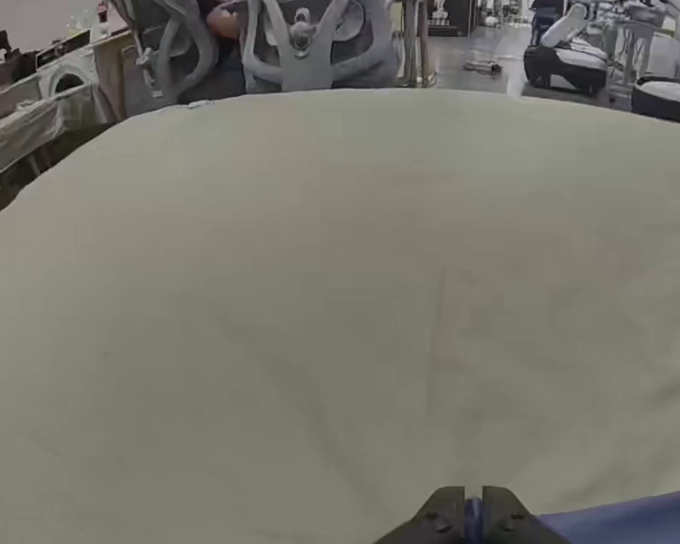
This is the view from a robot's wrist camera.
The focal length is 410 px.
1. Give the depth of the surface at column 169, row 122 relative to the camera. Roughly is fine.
0.80 m
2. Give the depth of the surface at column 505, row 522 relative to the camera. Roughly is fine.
0.08 m
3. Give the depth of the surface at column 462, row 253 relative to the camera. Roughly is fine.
0.29 m
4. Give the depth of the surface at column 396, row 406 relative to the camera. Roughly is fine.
0.19 m
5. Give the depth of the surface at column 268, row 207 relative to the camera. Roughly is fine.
0.39 m
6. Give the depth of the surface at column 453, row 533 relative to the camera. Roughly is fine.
0.08 m
